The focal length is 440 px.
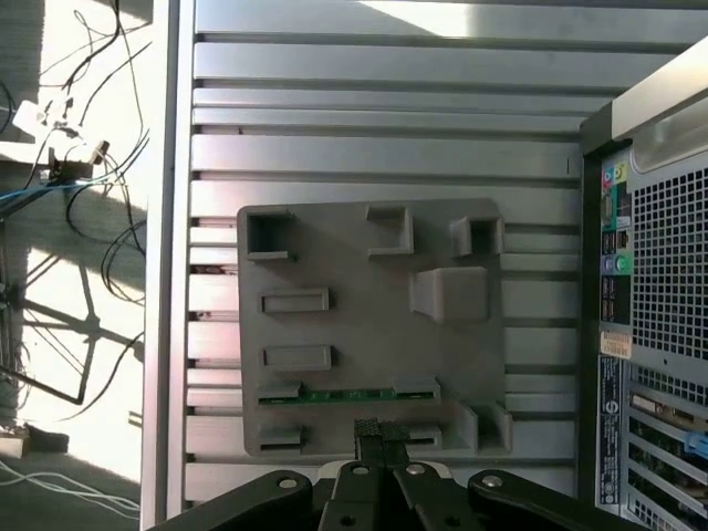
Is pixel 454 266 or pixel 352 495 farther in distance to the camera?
pixel 454 266

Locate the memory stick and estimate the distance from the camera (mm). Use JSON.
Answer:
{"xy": [345, 394], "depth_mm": 353}

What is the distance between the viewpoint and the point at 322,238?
360 millimetres

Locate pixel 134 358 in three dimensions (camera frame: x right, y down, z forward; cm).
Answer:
(-59.7, 23.9, 119.5)

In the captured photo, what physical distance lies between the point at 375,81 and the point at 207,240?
0.196 metres

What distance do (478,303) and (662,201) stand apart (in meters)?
0.164

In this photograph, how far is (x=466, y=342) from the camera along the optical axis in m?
0.361

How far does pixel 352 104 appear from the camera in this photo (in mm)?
370

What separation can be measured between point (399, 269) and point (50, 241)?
120.7 centimetres

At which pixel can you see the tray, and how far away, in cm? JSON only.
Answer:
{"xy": [365, 315], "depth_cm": 35.9}

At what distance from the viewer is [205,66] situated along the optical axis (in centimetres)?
37.0

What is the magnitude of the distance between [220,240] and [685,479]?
0.373 meters

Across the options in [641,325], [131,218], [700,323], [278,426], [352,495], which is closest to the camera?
[352,495]

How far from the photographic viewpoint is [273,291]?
34.8 centimetres

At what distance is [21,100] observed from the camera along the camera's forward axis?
1191 mm

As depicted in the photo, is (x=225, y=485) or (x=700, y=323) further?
(x=225, y=485)

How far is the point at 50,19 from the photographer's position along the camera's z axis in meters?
1.203

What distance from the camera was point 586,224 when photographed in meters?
0.351

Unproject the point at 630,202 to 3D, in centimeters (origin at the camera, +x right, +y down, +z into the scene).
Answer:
(20.2, -5.0, 31.5)
